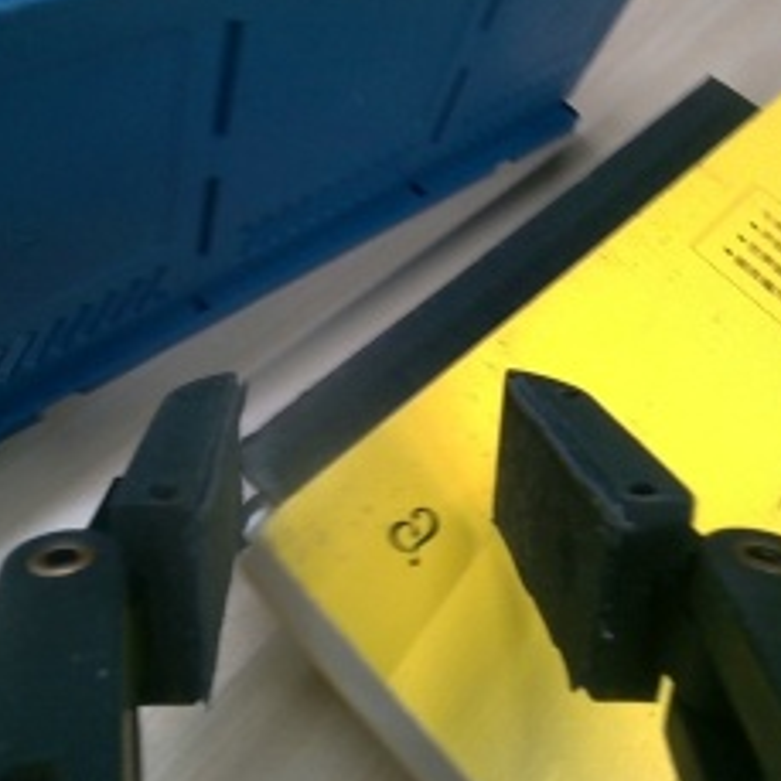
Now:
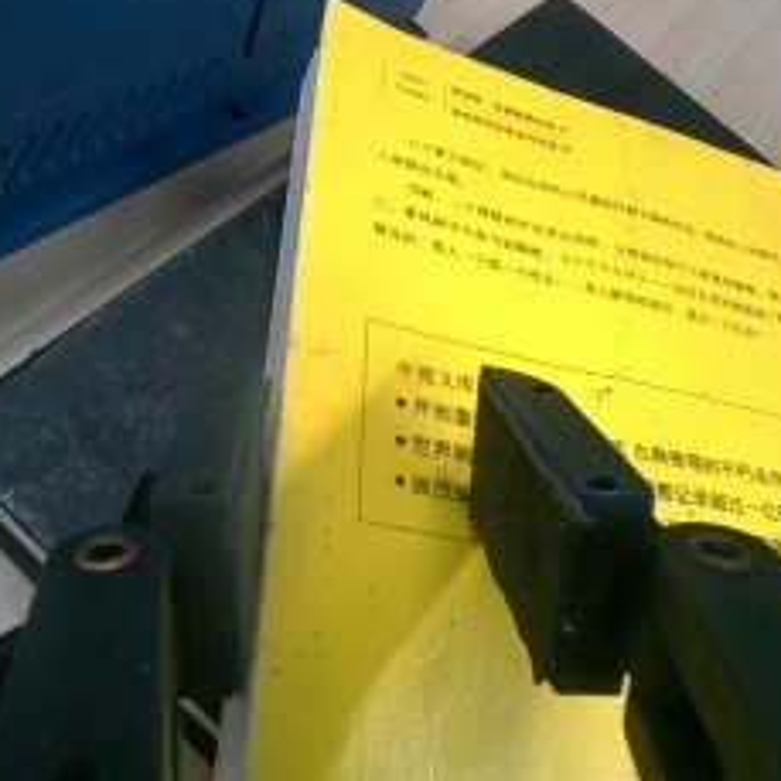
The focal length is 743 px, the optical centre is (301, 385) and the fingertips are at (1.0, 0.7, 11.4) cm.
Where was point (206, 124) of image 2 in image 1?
[393, 200]
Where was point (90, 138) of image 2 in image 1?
[307, 214]
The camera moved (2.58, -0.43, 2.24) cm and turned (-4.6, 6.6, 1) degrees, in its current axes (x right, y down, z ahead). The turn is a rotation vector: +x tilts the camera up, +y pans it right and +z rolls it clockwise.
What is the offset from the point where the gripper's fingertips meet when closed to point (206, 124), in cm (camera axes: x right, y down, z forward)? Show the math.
Match in image 1: (393, 200)
Lens distortion: small
With the camera's turn undone = (393, 200) rotated by (4.6, -6.6, -1) degrees = (304, 136)
Parallax in x = 304 - 206 = 98 px
Pixels from centre = 304 - 301 = 3 px
Depth = (focal length * move right - pixels from centre * move ahead) / parallax = (743 * 2.58 - 3 * 2.24) / 98 = (1916.94 - 6.72) / 98 = 1910.22 / 98 = 19.5 cm
Right of the camera = (x - centre x) * depth / focal length = (206 - 301) * 19.5 / 743 = -2.5 cm
Down from the camera = (y - centre y) * depth / focal length = (124 - 385) * 19.5 / 743 = -6.8 cm
From the fingertips = (right, down, depth) - fingertips = (-2.5, -6.8, 19.5) - (1.0, 0.7, 11.4) = (-3.5, -7.5, 8.1) cm
Between the fingers? no
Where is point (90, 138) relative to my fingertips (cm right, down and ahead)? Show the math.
Match in image 1: (307, 214)
Lens distortion: small
With the camera's turn undone = (307, 214) rotated by (4.6, -6.6, -1) degrees = (217, 149)
Parallax in x = 217 - 90 = 127 px
Pixels from centre = 217 - 301 = -84 px
Depth = (focal length * move right - pixels from centre * move ahead) / parallax = (743 * 2.58 - (-84) * 2.24) / 127 = (1916.94 - (-188.16)) / 127 = 2105.1 / 127 = 16.6 cm
Right of the camera = (x - centre x) * depth / focal length = (90 - 301) * 16.6 / 743 = -4.7 cm
Down from the camera = (y - centre y) * depth / focal length = (138 - 385) * 16.6 / 743 = -5.5 cm
From the fingertips = (right, down, depth) - fingertips = (-4.7, -5.5, 16.6) - (1.0, 0.7, 11.4) = (-5.7, -6.2, 5.2) cm
Between the fingers? no
